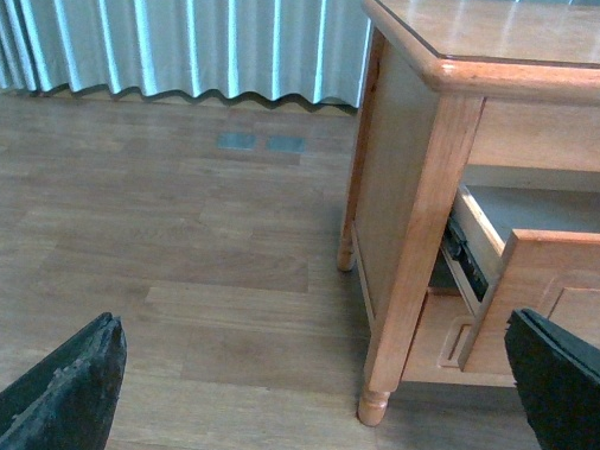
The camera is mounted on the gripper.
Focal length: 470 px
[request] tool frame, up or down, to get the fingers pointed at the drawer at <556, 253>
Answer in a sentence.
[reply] Go down.
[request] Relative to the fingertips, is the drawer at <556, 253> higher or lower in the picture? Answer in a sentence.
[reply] In the picture, the drawer at <556, 253> appears higher than the fingertips.
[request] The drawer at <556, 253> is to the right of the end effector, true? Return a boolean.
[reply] true
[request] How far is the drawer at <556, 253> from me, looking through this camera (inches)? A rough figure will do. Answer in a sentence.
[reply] I'd say 13 in.
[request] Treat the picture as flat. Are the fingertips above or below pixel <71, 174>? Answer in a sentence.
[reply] In the picture, the fingertips are below pixel <71, 174>.
